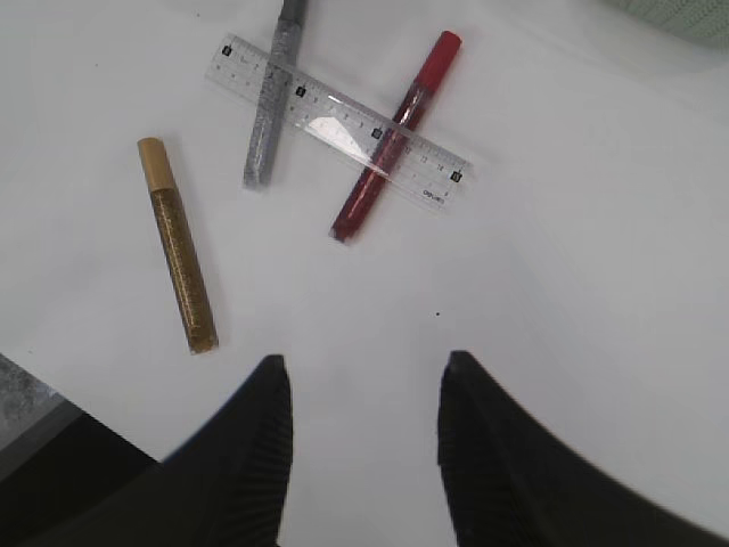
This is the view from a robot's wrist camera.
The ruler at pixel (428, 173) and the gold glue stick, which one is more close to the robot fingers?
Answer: ruler
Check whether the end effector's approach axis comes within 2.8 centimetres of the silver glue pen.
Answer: no
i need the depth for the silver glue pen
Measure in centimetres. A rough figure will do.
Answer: 32
